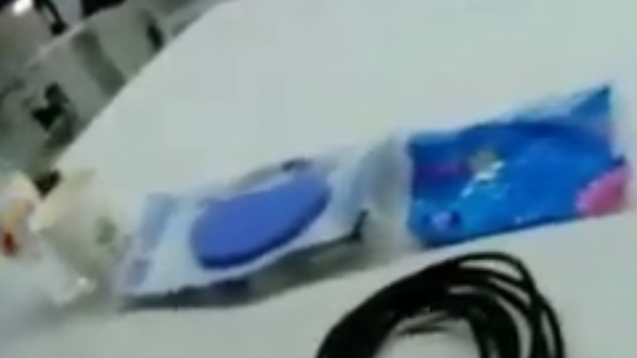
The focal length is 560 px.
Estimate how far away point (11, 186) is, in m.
0.383
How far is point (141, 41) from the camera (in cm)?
317.2
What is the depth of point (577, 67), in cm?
38.5
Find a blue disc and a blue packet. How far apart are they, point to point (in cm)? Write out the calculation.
Blue disc: pixel (245, 226), depth: about 37.1 cm
Blue packet: pixel (540, 165), depth: about 30.4 cm
Gap across the image: about 18.3 cm
Depth gap = 37.1 - 30.4 = 6.7 cm
Straight-line distance = sqrt(gap across the image^2 + depth gap^2) = sqrt(18.3^2 + 6.7^2) = 19.5 cm
